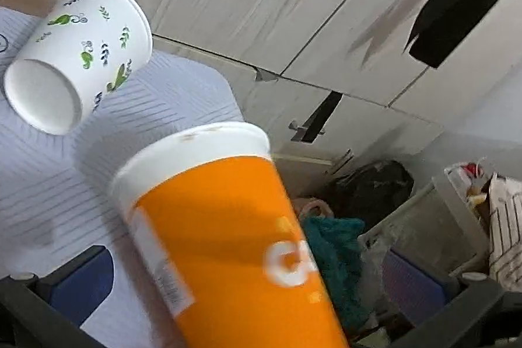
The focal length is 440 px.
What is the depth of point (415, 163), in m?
1.313
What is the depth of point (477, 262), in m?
0.758
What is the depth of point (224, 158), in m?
0.181
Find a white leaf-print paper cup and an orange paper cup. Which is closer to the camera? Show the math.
White leaf-print paper cup: at (91, 42), depth ≈ 21.9 cm
Orange paper cup: at (204, 205), depth ≈ 17.5 cm
Depths: 17.5 < 21.9
Answer: orange paper cup
